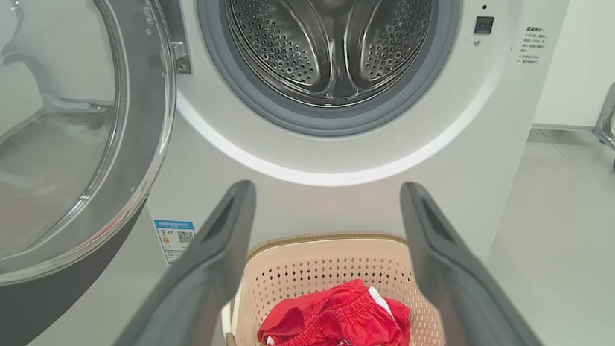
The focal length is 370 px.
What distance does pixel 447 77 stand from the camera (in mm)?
463

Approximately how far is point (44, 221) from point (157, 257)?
1.197 feet

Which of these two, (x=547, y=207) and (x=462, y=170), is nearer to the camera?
(x=462, y=170)

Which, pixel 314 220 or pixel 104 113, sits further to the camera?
pixel 314 220

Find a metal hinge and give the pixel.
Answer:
[171,12]

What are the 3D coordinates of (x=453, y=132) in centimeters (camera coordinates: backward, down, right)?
(-48.6, -5.6, 20.4)

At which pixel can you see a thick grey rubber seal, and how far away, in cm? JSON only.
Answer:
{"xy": [208, 19], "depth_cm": 45.6}

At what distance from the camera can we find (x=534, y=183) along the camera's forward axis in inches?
39.62

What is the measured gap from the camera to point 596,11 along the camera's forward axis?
878 millimetres

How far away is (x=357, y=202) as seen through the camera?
0.56 metres

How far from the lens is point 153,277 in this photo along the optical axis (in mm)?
617

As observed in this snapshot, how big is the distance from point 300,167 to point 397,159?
144mm

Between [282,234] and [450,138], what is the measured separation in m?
0.30

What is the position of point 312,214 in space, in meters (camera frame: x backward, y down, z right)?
(-0.578, 0.066, 0.010)

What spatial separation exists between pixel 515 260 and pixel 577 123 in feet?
1.95

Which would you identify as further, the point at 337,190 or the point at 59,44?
the point at 337,190

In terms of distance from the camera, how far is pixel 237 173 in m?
0.55

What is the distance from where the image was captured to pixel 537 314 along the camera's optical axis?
625 mm

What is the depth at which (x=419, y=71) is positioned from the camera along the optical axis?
461mm
